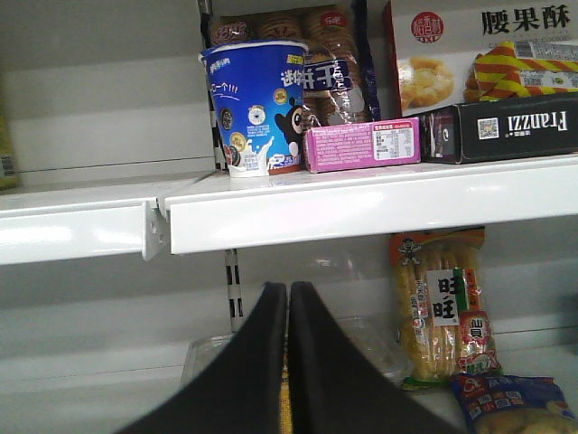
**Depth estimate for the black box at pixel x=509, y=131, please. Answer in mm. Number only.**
287

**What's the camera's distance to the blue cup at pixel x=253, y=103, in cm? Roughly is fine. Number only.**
37

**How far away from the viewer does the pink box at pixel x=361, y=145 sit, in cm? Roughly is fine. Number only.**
34

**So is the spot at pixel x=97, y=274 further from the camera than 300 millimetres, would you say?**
yes

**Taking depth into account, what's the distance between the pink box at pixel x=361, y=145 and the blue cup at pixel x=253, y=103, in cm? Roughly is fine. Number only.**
10

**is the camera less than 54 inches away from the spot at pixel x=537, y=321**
yes

